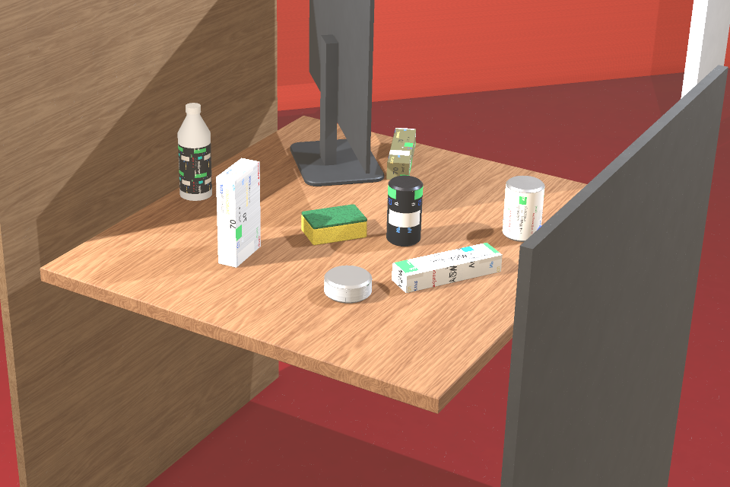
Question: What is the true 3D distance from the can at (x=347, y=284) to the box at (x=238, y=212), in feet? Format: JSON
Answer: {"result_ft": 0.8}

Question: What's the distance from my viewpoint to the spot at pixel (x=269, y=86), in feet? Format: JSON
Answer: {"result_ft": 10.8}

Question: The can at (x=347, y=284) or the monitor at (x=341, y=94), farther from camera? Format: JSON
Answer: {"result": "monitor"}

